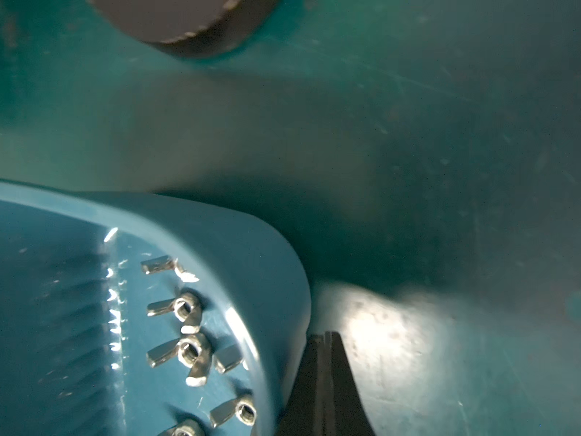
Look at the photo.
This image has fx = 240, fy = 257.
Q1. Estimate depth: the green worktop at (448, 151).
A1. 9.8 centimeters or so.

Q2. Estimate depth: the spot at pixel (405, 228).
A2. 10.8 centimeters or so.

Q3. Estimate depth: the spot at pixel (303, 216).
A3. 12.4 centimeters or so.

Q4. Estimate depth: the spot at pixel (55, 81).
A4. 17.3 centimeters or so.

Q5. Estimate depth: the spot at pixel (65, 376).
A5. 15.4 centimeters or so.

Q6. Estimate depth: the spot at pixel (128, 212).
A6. 7.1 centimeters or so.

